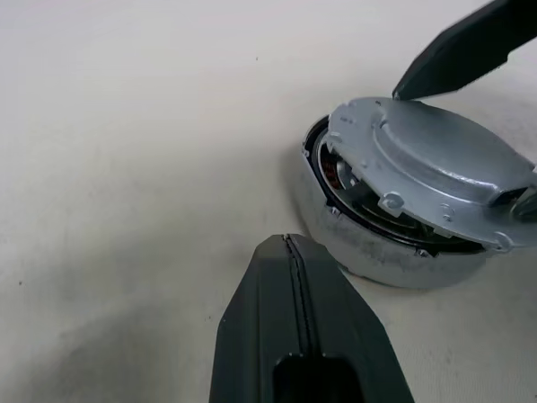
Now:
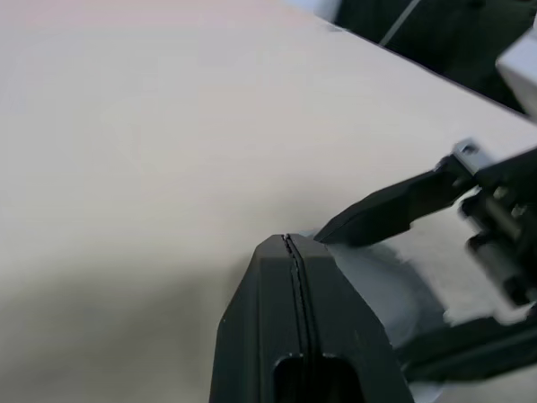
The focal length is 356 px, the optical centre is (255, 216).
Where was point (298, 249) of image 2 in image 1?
on the gripper
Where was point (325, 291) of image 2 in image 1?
on the gripper
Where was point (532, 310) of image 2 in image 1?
out of view
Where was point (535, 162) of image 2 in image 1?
out of view
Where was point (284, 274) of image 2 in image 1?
on the gripper
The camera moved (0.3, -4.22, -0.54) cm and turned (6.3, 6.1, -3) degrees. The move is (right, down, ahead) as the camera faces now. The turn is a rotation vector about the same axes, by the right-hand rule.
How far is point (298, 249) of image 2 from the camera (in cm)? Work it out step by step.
Same point in image 1: it moves with the camera, so can't triangulate
Depth by eye: about 7.9 cm
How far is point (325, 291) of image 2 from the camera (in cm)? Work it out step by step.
Same point in image 1: it moves with the camera, so can't triangulate
Depth by eye: about 6.7 cm
